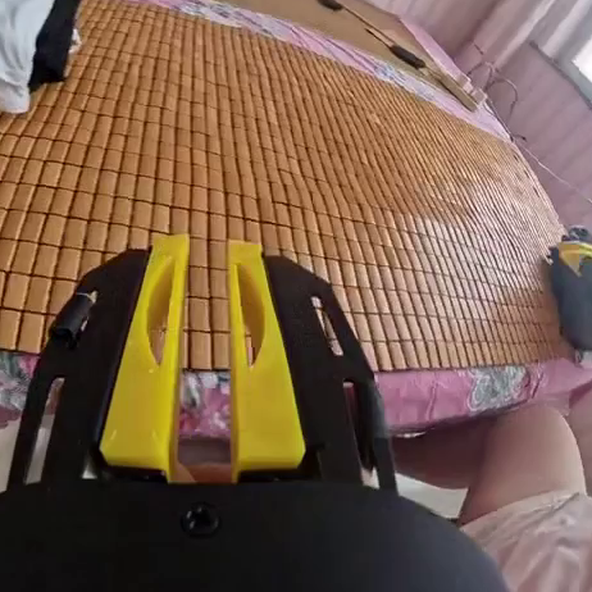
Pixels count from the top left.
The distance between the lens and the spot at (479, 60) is 170.8 centimetres.
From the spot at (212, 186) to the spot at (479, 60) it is 211.7 centimetres.
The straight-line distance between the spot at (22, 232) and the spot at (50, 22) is 31.5 centimetres.
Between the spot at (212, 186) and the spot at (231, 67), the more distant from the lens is the spot at (231, 67).
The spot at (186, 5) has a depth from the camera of 67.5 centimetres.
